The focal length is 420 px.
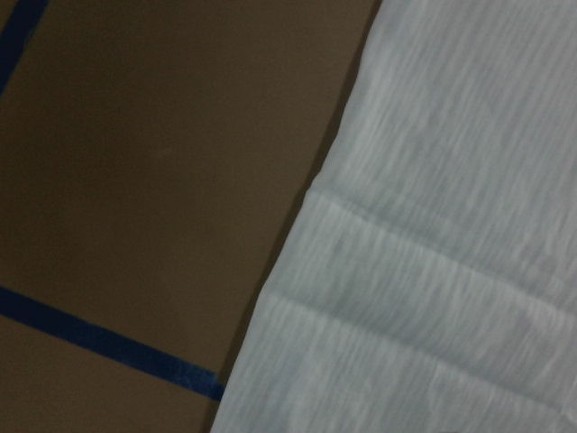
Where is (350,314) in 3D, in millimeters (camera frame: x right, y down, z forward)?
(25, 39, 169)

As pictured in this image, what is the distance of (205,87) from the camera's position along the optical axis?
0.531ft

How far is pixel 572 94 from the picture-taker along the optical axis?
182mm

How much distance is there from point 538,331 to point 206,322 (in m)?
0.141

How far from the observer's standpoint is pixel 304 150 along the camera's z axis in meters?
0.167

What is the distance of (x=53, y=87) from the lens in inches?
6.08

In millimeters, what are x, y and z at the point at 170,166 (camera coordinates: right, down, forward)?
(-45, -20, 161)

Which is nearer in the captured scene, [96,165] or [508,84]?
[96,165]

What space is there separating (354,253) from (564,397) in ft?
0.378

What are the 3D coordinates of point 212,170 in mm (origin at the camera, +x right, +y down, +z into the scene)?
(-30, -19, 163)

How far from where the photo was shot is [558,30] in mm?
180

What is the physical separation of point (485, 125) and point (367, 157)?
0.054 metres

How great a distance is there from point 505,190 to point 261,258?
10.7cm

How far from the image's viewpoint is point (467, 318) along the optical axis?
17.6 cm

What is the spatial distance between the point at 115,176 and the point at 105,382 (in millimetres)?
78

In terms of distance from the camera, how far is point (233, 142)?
16.4 centimetres

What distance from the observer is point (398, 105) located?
17.2cm

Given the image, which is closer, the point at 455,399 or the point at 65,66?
the point at 65,66

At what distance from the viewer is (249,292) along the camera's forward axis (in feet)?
0.543

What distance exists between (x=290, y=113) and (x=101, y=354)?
0.118 metres
